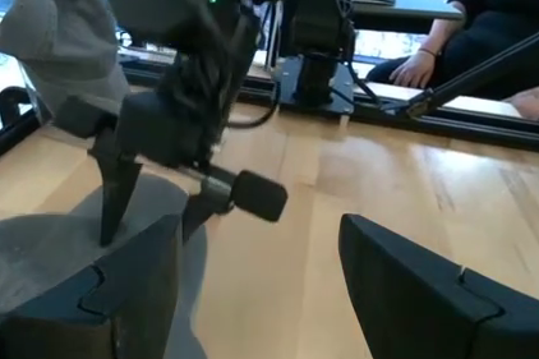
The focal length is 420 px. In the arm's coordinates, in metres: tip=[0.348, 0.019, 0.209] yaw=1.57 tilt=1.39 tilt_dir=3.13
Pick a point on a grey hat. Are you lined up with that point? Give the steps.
Grey hat: at (54, 31)
Where the gripper would land if lowered vertically: below the image
Offset right in the image ≈ -0.191 m
Offset up in the image ≈ 0.398 m
Image right, in the arm's axes = (cos(yaw), sin(yaw)) = (cos(1.57), sin(1.57)) = (0.001, 1.000)
Image up, in the arm's axes = (-sin(yaw), cos(yaw)) = (-1.000, 0.001)
Move = offset right × image right + offset up × image up = -0.191 × (0.001, 1.000) + 0.398 × (-1.000, 0.001) = (-0.398, -0.191) m
Target = tip + move = (0.348, 0.019) + (-0.398, -0.191) = (-0.050, -0.172) m
Distance to move = √((-0.398)² + (-0.191)²) = 0.441 m
Lined up (within 0.02 m)? 0.441 ≥ 0.02, so no
